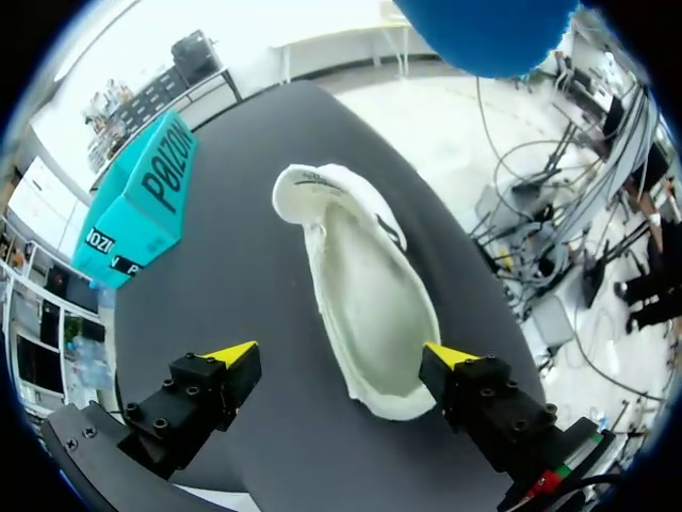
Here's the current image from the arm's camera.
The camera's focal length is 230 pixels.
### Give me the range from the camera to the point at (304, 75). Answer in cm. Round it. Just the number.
217

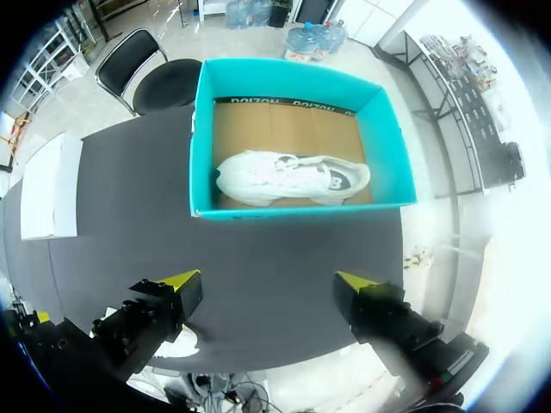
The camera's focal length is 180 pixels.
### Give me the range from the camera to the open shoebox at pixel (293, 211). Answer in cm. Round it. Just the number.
23

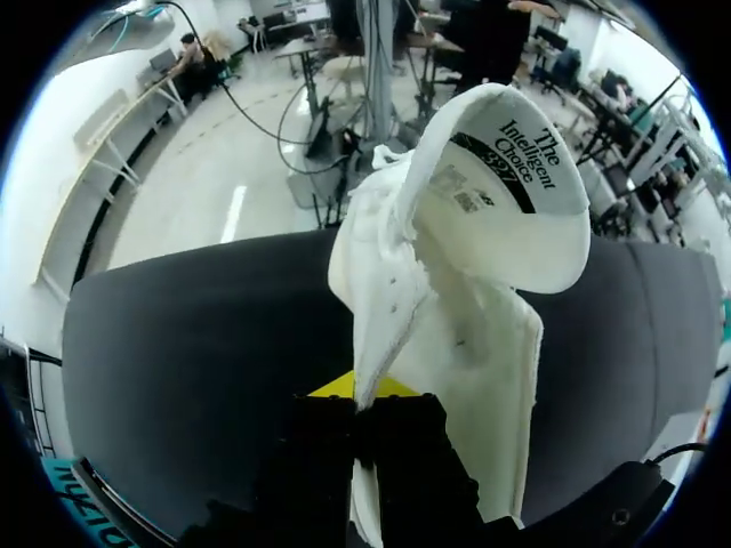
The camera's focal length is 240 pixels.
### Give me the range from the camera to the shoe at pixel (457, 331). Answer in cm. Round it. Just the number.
16

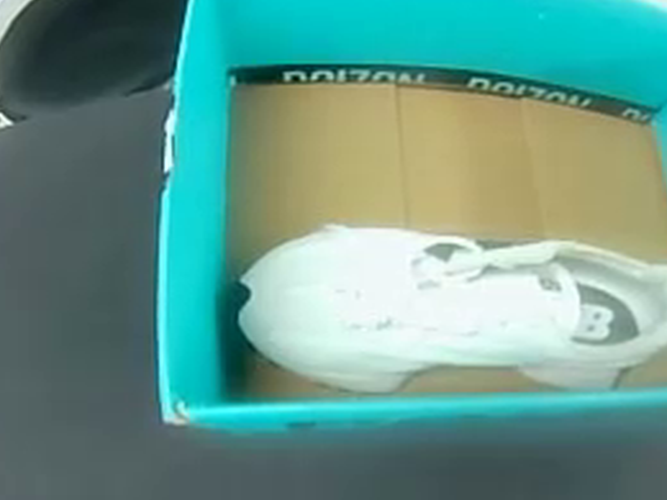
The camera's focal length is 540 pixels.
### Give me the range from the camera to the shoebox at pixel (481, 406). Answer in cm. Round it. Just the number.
22

